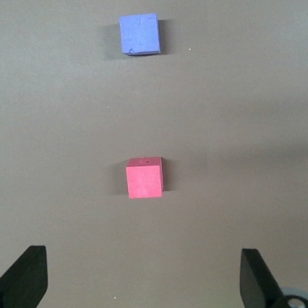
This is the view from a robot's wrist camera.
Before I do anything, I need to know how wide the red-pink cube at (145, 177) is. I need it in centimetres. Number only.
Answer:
6.5
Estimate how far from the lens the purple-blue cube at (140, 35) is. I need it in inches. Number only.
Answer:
21.1
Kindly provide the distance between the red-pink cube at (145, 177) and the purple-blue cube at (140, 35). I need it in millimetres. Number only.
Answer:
240
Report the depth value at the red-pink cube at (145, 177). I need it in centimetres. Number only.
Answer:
58.2
